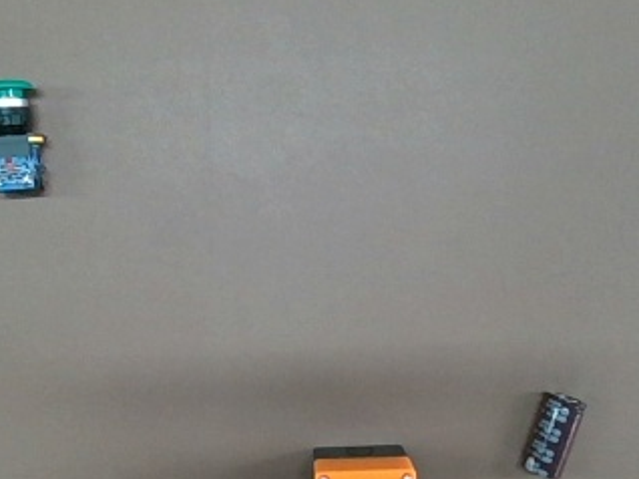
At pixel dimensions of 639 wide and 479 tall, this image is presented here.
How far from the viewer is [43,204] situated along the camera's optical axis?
58.4cm

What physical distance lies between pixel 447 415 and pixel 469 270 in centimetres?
11.4

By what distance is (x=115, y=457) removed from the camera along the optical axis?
0.593 meters

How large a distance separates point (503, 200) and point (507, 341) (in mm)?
107

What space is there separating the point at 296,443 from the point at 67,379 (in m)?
0.186

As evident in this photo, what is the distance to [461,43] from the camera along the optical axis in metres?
0.592

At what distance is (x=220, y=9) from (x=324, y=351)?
264mm

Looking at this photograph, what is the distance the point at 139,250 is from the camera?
588 millimetres

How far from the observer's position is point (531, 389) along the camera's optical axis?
0.603 metres

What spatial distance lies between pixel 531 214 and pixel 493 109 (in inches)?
3.24

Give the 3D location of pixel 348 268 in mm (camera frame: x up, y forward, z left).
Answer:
(-23, 595, -21)

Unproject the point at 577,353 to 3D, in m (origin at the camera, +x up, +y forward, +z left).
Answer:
(-0.088, 0.603, -0.198)

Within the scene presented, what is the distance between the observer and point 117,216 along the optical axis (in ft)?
1.926

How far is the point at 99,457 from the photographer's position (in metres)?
0.593

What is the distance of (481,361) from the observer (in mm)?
601

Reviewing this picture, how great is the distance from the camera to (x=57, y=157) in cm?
58.4

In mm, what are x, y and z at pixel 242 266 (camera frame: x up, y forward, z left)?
(-21, 592, 59)

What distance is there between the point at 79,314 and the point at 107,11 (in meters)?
0.225
